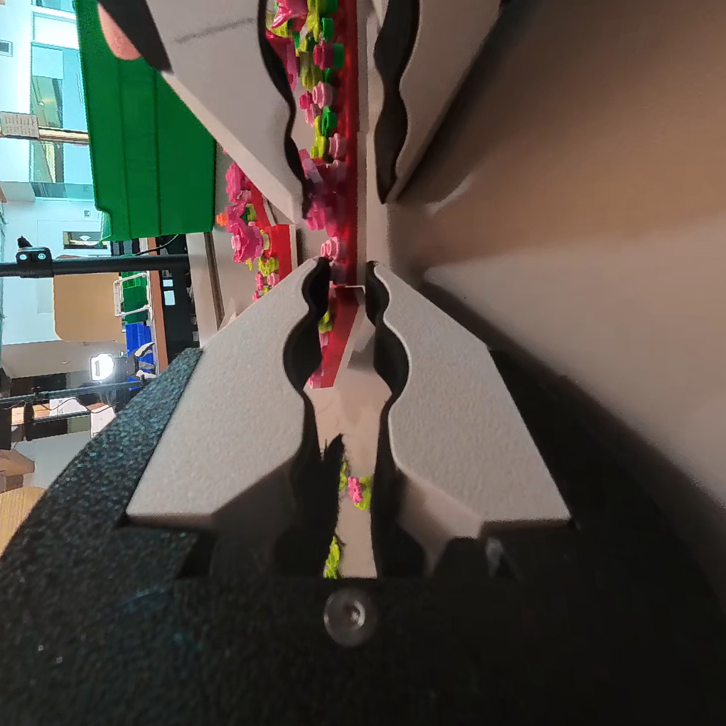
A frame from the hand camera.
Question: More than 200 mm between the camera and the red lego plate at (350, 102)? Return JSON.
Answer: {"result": false}

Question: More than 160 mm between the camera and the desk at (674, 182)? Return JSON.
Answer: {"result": false}

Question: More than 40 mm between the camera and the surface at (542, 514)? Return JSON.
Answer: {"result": true}

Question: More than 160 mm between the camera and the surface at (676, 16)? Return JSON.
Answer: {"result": false}

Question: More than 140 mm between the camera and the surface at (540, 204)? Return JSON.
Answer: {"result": false}

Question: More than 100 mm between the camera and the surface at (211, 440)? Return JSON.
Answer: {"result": false}

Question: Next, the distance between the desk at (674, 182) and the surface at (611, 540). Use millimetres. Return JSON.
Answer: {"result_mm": 58}

